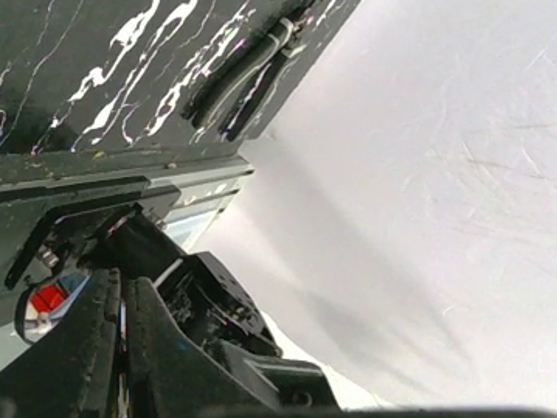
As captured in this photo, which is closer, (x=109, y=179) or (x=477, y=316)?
(x=109, y=179)

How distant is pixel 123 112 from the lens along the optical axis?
39.6 cm

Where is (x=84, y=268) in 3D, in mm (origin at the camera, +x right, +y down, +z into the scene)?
(-143, 44, 481)

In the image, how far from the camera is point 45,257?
42.3cm

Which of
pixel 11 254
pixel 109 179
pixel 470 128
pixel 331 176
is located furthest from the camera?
pixel 331 176

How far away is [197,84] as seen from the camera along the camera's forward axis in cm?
46.7

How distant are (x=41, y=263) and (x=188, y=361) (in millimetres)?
365

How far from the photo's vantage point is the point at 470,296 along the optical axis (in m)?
0.708

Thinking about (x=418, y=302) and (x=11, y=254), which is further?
(x=418, y=302)

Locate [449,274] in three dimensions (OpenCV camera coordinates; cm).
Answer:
(16.2, 6.4, 71.1)

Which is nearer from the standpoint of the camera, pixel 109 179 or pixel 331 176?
pixel 109 179

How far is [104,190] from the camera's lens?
18.19 inches

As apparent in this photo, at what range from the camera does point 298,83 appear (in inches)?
27.50

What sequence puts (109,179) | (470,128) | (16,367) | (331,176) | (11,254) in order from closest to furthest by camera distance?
1. (16,367)
2. (11,254)
3. (109,179)
4. (470,128)
5. (331,176)

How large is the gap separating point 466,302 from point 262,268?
0.681 feet

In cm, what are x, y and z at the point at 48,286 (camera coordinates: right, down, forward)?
(-16.0, 5.4, 44.9)

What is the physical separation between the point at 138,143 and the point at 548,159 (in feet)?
1.314

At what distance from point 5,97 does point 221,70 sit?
226 mm

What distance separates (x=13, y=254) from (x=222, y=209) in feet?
1.241

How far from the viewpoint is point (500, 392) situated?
71.1 cm

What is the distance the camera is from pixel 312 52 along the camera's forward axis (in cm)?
66.1

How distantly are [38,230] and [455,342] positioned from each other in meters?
0.462

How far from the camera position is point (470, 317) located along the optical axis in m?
0.710
